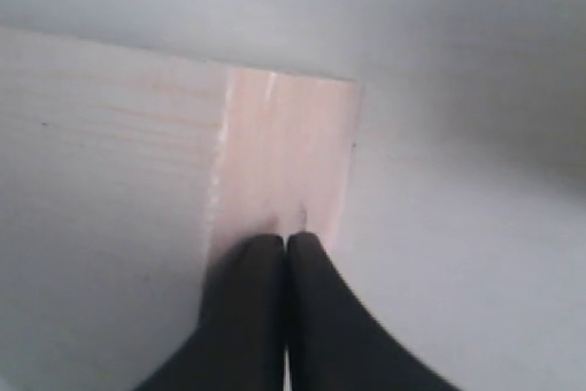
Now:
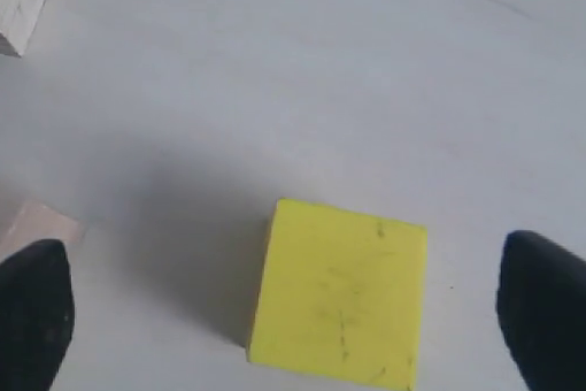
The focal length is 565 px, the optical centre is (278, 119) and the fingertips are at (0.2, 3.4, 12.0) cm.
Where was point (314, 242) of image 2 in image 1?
out of view
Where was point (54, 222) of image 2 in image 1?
[307, 93]
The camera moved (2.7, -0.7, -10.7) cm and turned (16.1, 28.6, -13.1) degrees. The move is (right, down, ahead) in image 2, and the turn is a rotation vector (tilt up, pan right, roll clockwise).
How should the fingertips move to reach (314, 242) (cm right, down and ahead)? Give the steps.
Same point in image 1: out of view, so can't triangulate
Depth ~ 21.5 cm
Right of the camera = (x - centre x) * depth / focal length = (314 - 278) * 21.5 / 565 = 1.4 cm
Down from the camera = (y - centre y) * depth / focal length = (242 - 119) * 21.5 / 565 = 4.7 cm
Offset = (right, down, depth) - fingertips = (1.4, 4.7, 21.5) - (0.2, 3.4, 12.0) = (1.2, 1.3, 9.5) cm
Between the fingers? no
